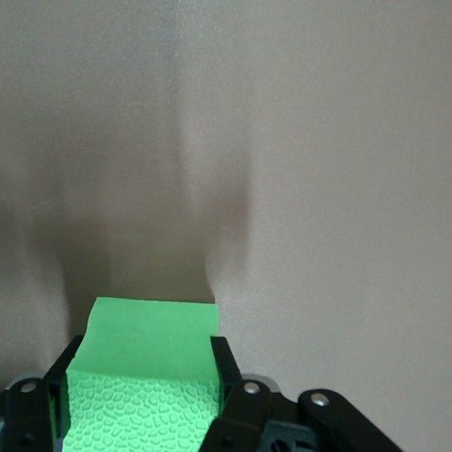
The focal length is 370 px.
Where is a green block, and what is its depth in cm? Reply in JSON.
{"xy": [143, 377], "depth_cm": 12.3}
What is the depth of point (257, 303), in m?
0.184
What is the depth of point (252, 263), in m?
0.178
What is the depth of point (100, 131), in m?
0.160
